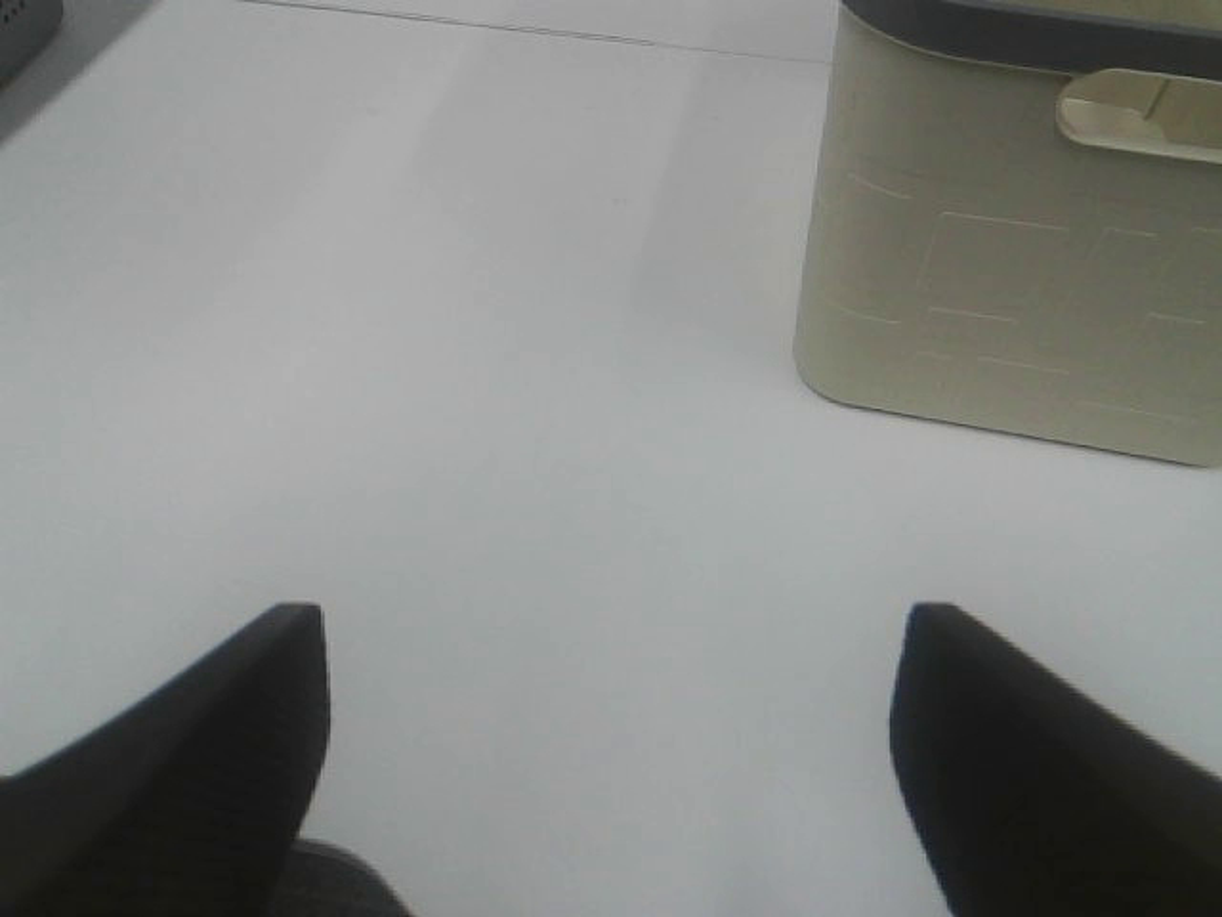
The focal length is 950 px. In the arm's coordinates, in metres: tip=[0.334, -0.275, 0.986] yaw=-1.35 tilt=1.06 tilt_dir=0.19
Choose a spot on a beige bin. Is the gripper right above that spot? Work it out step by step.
Beige bin: pixel (1012, 251)
Spot straight below the gripper: below the image
Gap right in the image ≈ 0.169 m
Gap up in the image ≈ 0.238 m
Image right, in the arm's axes = (cos(yaw), sin(yaw)) = (cos(-1.35), sin(-1.35)) = (0.219, -0.976)
Image up, in the arm's axes = (-sin(yaw), cos(yaw)) = (0.976, 0.219)
Move = gap right × image right + gap up × image up = 0.169 × (0.219, -0.976) + 0.238 × (0.976, 0.219) = (0.269, -0.113) m
New position = tip + move = (0.334, -0.275) + (0.269, -0.113) = (0.603, -0.388) m
Length of the move = √(0.269² + (-0.113)²) = 0.292 m
Lined up (within 0.02 m)? 0.292 ≥ 0.02, so no
